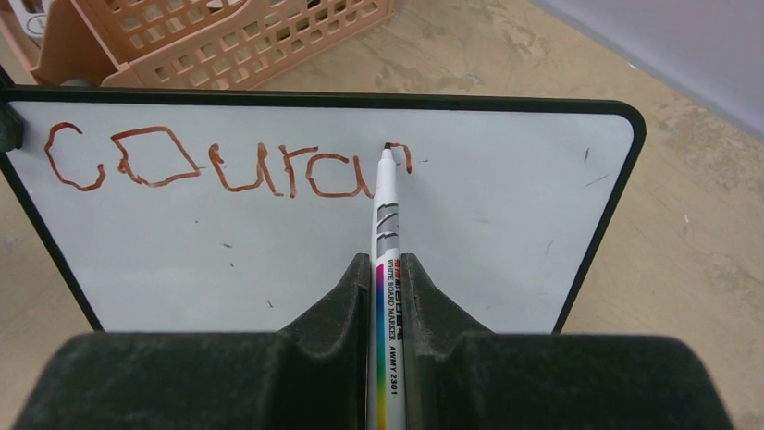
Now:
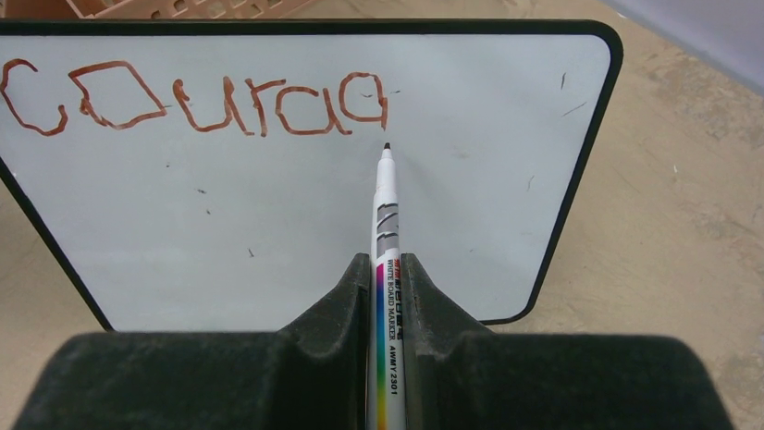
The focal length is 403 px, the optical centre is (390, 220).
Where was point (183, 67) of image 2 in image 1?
[220, 133]
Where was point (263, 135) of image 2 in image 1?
[291, 196]
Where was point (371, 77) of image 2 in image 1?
[401, 147]
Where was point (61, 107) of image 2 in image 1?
[100, 166]
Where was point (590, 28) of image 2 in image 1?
[614, 108]
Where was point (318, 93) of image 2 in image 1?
[348, 160]
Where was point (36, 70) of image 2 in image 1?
[81, 133]
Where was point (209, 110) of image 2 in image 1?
[242, 172]
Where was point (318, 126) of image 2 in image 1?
[346, 189]
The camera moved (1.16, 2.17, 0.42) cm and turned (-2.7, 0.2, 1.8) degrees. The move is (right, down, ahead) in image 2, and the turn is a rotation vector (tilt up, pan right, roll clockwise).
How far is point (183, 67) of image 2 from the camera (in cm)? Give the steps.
Same point in image 1: (220, 133)
Lens distortion: small
With the camera's turn undone = (220, 133) rotated by (2.7, -0.2, -1.8) degrees = (213, 118)
Disparity in y = 118 - 67 = 51 px
Pixels from centre = 118 - 220 = -102 px
Depth = (focal length × move down - pixels from centre × move ahead) / disparity = (403 × 2.17 - (-102) × 0.42) / 51 = (874.51 - (-42.84)) / 51 = 917.35 / 51 = 18.0 cm
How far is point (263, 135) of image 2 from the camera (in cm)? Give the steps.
Same point in image 1: (291, 196)
Lens distortion: small
With the camera's turn undone = (291, 196) rotated by (2.7, -0.2, -1.8) degrees = (288, 180)
Disparity in y = 180 - 135 = 45 px
Pixels from centre = 180 - 220 = -40 px
Depth = (focal length × move down - pixels from centre × move ahead) / disparity = (403 × 2.17 - (-40) × 0.42) / 45 = (874.51 - (-16.8)) / 45 = 891.31 / 45 = 19.8 cm
